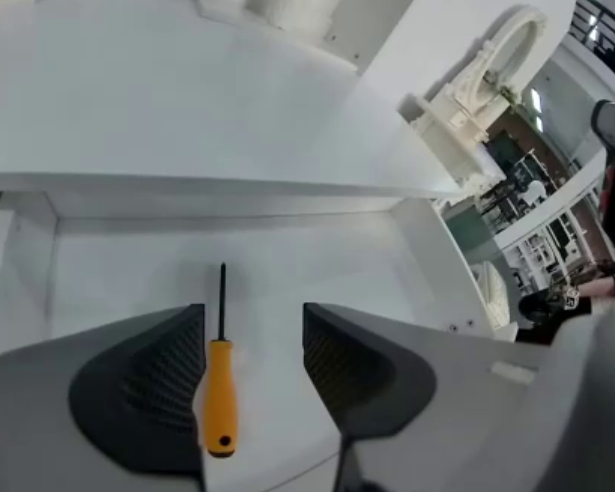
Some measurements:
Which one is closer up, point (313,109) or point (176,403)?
Point (176,403)
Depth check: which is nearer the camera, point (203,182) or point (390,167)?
Point (203,182)
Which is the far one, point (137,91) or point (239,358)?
Point (239,358)
